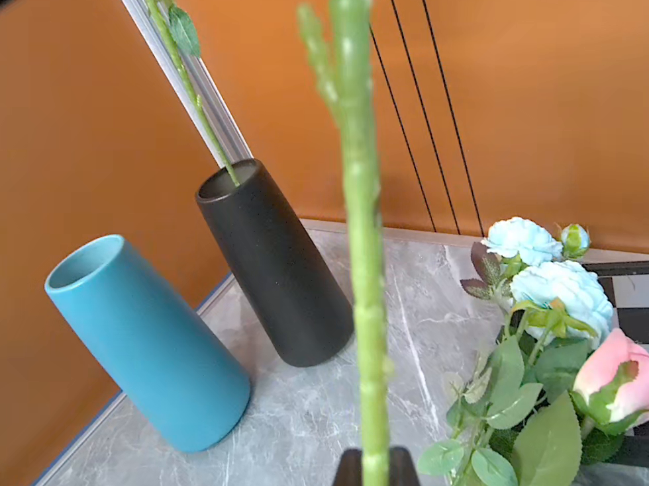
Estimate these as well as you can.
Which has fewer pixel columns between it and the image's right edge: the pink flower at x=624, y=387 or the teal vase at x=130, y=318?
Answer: the pink flower
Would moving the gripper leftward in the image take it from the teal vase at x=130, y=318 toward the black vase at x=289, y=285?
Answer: no
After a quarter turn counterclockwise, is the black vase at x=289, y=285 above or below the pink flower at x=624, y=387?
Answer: below
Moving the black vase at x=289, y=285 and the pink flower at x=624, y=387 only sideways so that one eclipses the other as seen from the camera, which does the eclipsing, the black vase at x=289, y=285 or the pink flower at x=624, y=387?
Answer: the pink flower
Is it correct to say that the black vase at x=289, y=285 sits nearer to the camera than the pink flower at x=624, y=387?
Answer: no
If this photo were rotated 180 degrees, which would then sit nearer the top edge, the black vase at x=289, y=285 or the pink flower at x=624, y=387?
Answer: the pink flower
